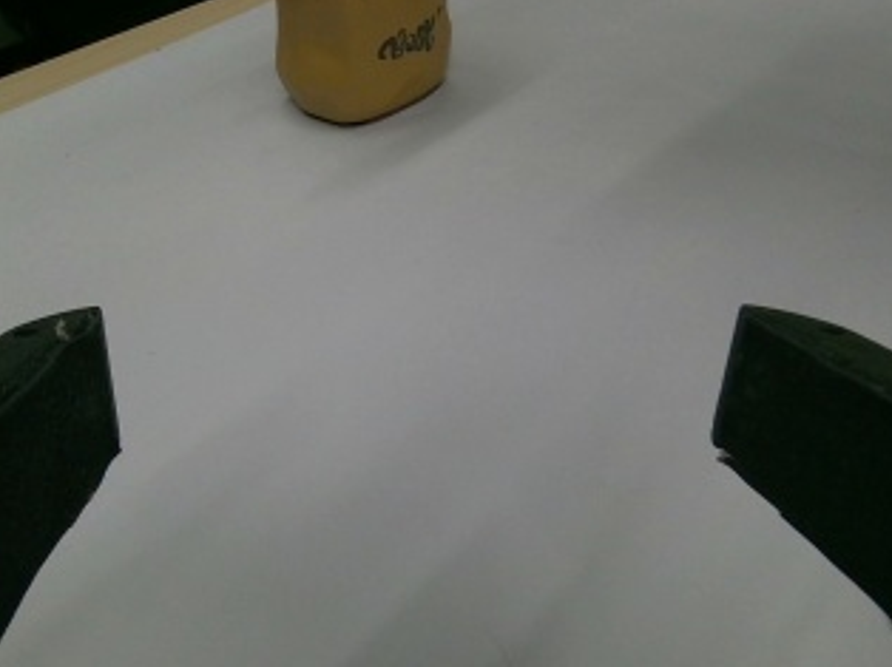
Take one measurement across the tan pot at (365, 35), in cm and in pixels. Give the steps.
Actual size ≈ 8.0 cm
Edge pixels: (276, 55), (447, 55)
Size in the image = 447 - 276 = 171 px
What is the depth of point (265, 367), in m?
0.192
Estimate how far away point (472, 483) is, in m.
0.161
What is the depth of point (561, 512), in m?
0.153
